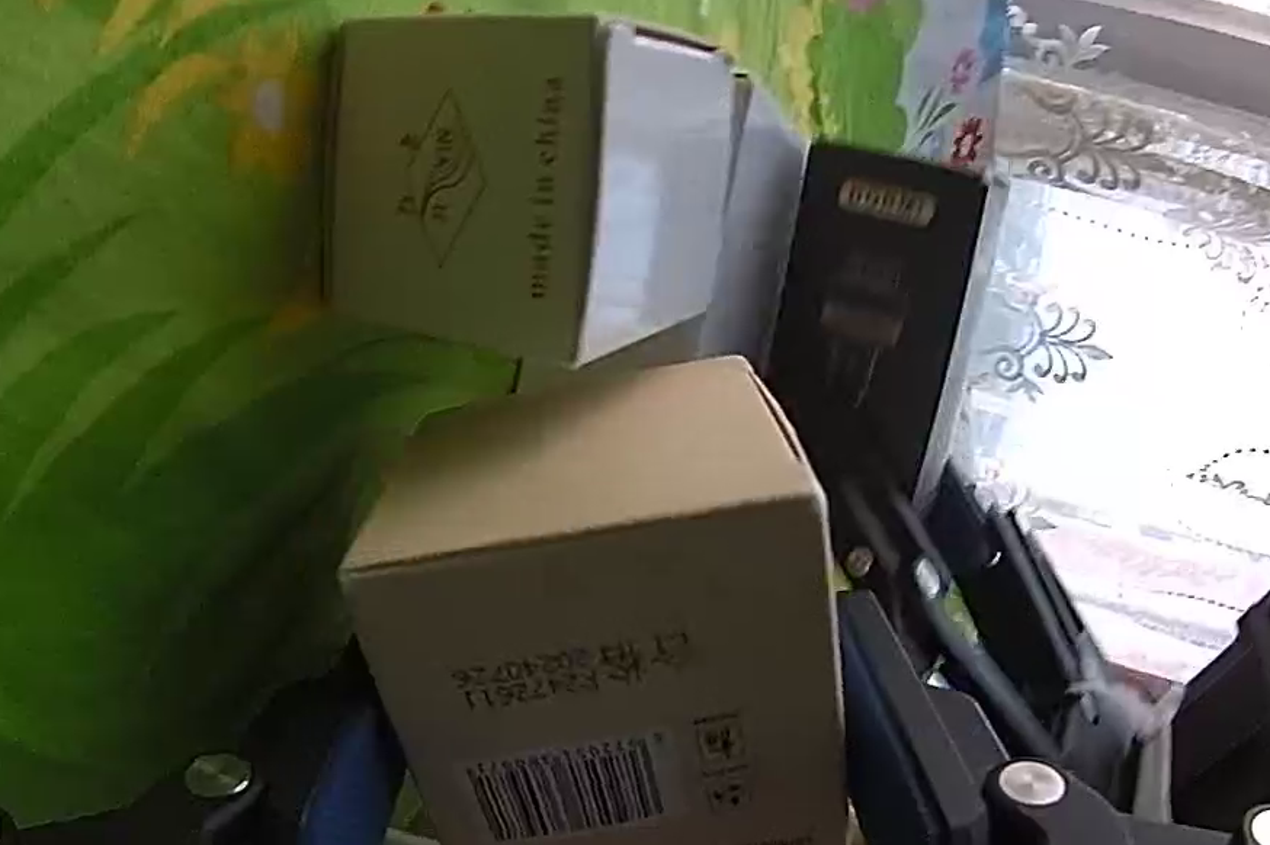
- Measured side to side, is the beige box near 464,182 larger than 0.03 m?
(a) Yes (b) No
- a
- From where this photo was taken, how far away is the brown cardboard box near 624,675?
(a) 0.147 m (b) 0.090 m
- b
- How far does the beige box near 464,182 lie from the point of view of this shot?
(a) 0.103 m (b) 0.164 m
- a
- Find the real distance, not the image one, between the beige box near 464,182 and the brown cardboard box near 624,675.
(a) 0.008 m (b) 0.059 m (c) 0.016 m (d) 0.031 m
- b
